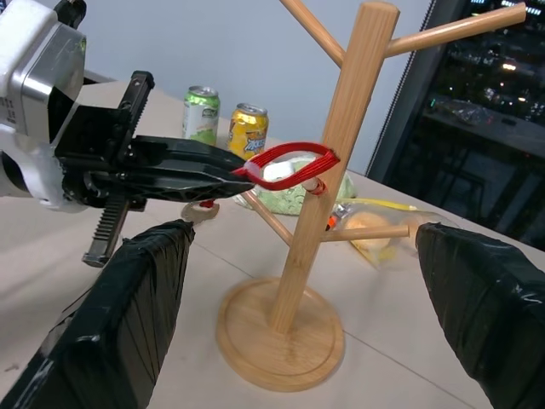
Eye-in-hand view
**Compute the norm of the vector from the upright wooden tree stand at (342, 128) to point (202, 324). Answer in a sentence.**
The segment joining the upright wooden tree stand at (342, 128) and point (202, 324) has a length of 222 mm.

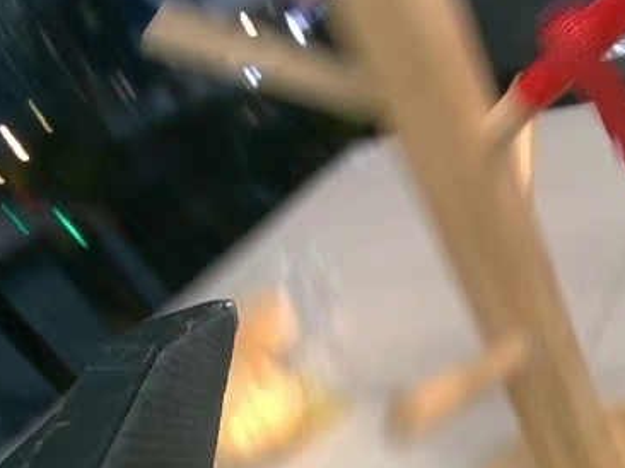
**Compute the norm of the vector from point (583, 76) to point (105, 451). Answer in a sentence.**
The segment joining point (583, 76) and point (105, 451) has a length of 123 mm.

